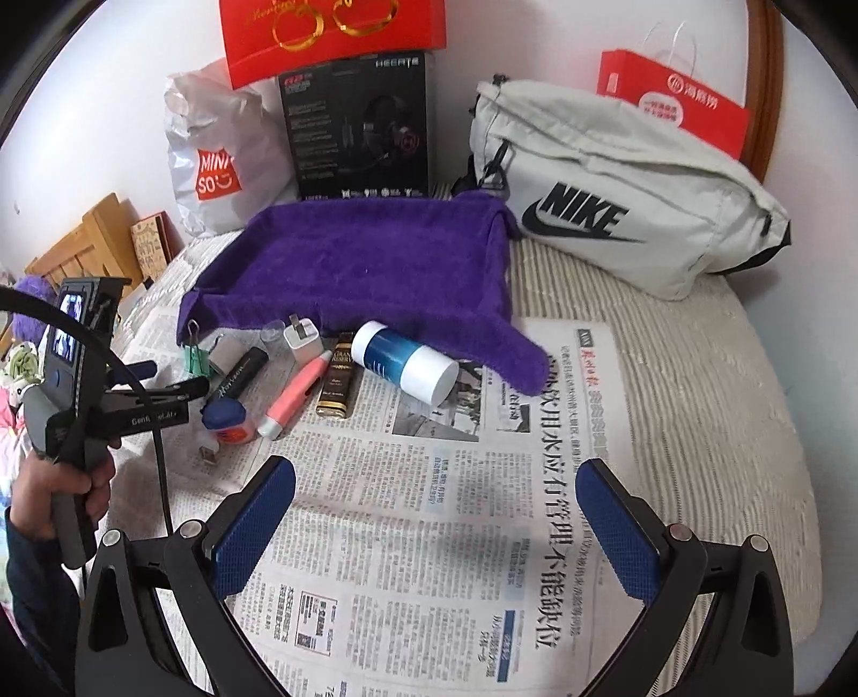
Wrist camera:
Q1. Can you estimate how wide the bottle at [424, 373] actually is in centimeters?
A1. 3.2 centimeters

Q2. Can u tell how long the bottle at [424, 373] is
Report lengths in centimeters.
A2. 8.0 centimeters

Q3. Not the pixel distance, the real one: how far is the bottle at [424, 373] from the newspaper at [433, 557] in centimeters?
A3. 11.6 centimeters

